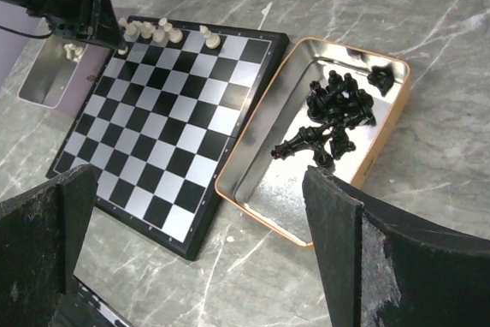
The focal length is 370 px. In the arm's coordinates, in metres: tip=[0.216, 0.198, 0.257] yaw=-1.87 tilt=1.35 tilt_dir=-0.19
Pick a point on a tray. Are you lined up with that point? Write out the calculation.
Tray: pixel (257, 180)
Going straight down, the gripper lands at: (325, 253)
Offset right in the picture ≈ -0.062 m
Offset up in the picture ≈ 0.080 m
Picture right, in the arm's axes = (cos(yaw), sin(yaw)) = (cos(-1.87), sin(-1.87)) = (-0.295, -0.956)
Picture up, in the arm's axes = (-sin(yaw), cos(yaw)) = (0.956, -0.295)
Move = offset right × picture right + offset up × picture up = -0.062 × (-0.295, -0.956) + 0.080 × (0.956, -0.295) = (0.095, 0.036) m
New position = tip + move = (0.216, 0.198) + (0.095, 0.036) = (0.311, 0.234) m
Length of the move = √(0.095² + 0.036²) = 0.102 m
Lined up (within 0.02 m)? 0.102 ≥ 0.02, so no
